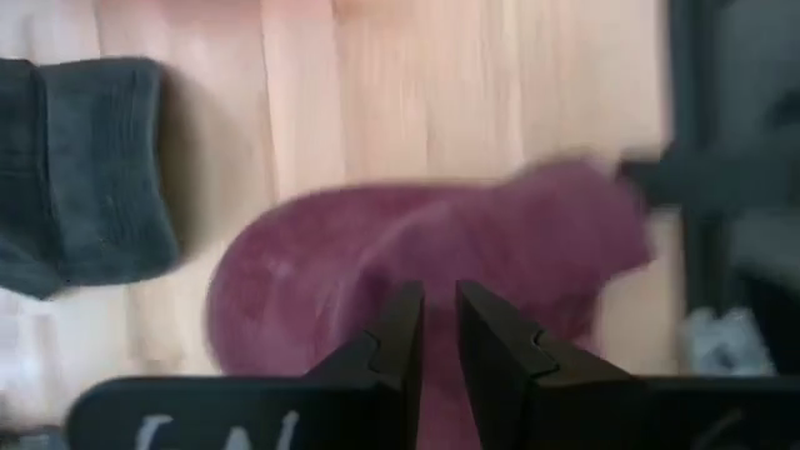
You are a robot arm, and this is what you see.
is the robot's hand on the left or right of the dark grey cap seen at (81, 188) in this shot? Right
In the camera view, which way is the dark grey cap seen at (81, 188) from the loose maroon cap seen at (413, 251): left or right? Left
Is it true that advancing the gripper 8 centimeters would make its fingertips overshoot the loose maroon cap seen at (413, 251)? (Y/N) Y
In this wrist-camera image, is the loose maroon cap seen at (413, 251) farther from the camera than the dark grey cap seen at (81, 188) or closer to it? Closer
